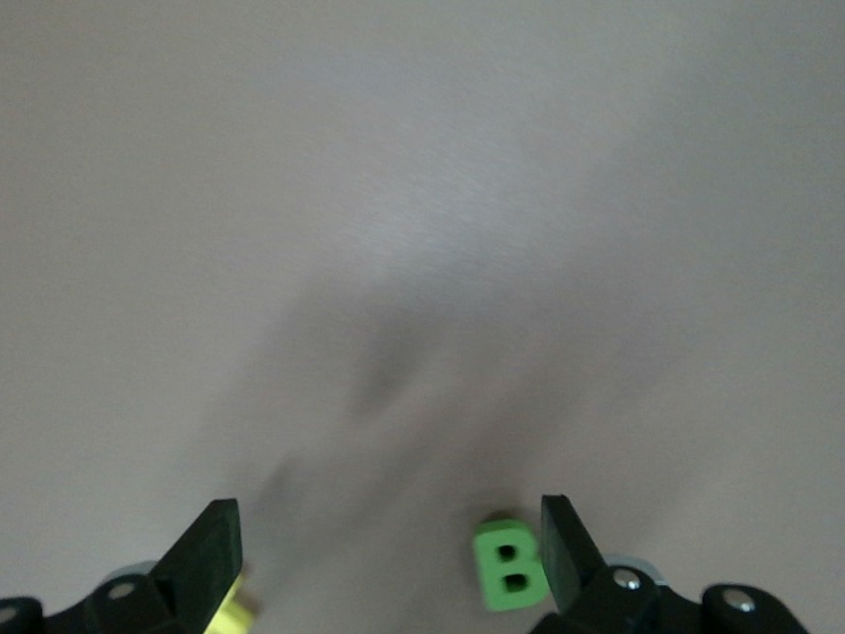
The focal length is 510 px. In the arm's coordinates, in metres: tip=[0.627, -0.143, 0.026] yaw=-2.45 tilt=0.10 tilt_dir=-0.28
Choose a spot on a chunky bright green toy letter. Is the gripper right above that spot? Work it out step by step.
Chunky bright green toy letter: at (511, 575)
Spot straight below the gripper: (401, 471)
Offset right in the picture ≈ 0.042 m
Offset up in the picture ≈ -0.040 m
Picture right, in the arm's axes = (cos(yaw), sin(yaw)) = (cos(-2.45), sin(-2.45)) = (-0.770, -0.638)
Picture up, in the arm's axes = (-sin(yaw), cos(yaw)) = (0.638, -0.770)
Move = offset right · picture right + offset up · picture up = 0.042 · (-0.770, -0.638) + (-0.040) · (0.638, -0.770) = (-0.058, 0.004) m
Target = tip + move = (0.627, -0.143) + (-0.058, 0.004) = (0.569, -0.139) m
Distance to move = √((-0.058)² + 0.004²) = 0.058 m
Lined up (within 0.02 m)? 0.058 ≥ 0.02, so no
